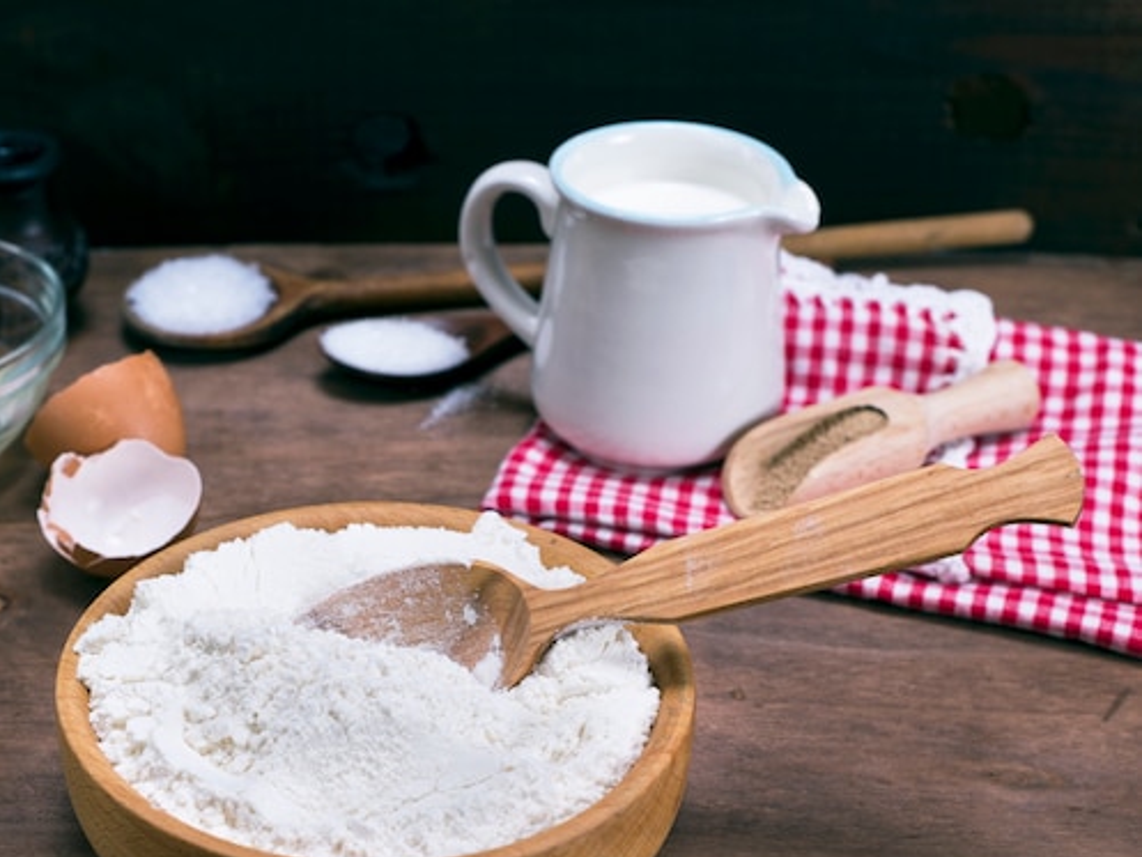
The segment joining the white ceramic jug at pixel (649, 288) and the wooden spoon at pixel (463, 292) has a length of 147 mm.
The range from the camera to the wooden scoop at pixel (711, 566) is 629 mm.
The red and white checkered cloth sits 814 mm from the camera.
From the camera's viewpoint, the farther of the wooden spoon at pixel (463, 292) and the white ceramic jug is the wooden spoon.
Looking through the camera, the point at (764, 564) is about 624 mm away.
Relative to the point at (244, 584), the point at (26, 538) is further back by 100 mm.
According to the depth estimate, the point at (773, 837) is 646 mm from the camera.
